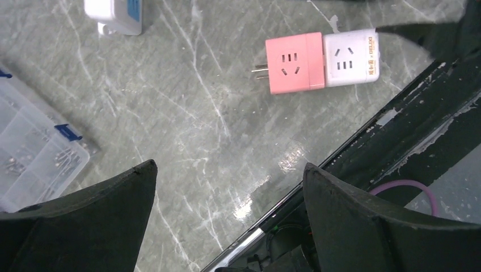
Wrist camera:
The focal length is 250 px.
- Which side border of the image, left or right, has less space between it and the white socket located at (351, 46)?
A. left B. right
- B. right
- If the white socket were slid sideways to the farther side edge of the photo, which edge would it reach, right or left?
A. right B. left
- B. left
